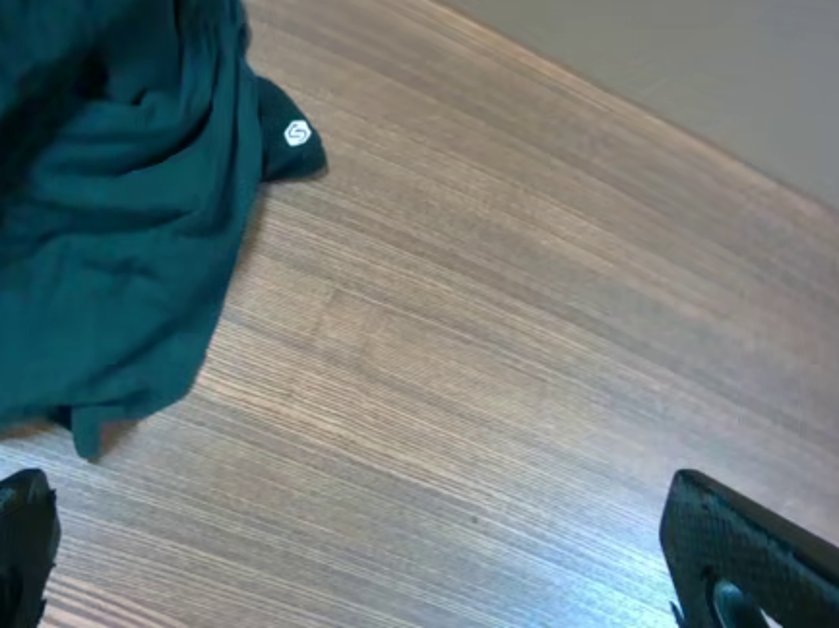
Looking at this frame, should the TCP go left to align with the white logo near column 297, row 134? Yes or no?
Yes.
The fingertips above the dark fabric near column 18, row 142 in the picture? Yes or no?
No.
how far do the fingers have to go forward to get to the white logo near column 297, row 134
37.3 centimetres.
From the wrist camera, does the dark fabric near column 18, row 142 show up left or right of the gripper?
Left.
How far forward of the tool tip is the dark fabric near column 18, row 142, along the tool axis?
25.1 centimetres.
